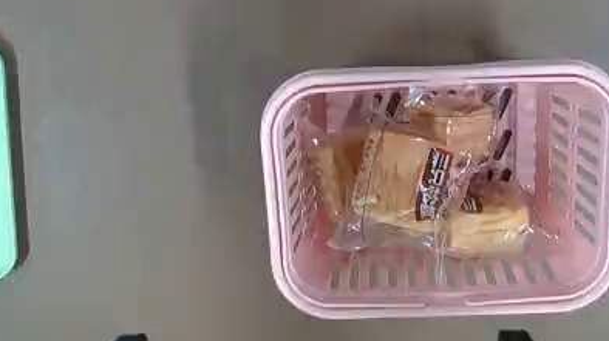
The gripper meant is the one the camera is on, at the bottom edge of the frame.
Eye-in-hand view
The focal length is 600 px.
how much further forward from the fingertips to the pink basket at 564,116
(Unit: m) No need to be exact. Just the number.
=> 0.38
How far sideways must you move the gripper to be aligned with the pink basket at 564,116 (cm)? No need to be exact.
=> 19 right
